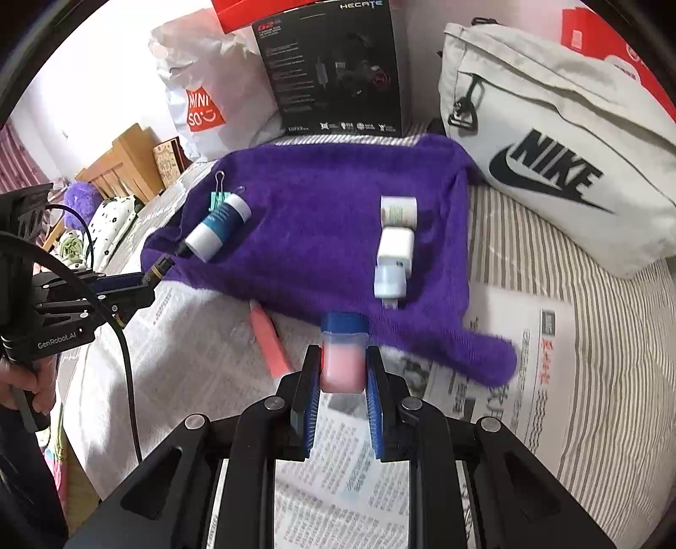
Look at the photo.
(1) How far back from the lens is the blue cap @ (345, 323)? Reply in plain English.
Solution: The blue cap @ (345, 323) is at a depth of 10.4 cm.
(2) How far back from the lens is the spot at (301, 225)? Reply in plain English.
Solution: The spot at (301, 225) is at a depth of 25.7 cm.
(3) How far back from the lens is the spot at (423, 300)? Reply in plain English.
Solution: The spot at (423, 300) is at a depth of 18.4 cm.
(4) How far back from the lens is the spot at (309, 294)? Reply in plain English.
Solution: The spot at (309, 294) is at a depth of 17.1 cm.
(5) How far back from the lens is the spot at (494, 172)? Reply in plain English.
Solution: The spot at (494, 172) is at a depth of 22.4 cm.
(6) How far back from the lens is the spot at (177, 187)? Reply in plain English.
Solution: The spot at (177, 187) is at a depth of 40.4 cm.
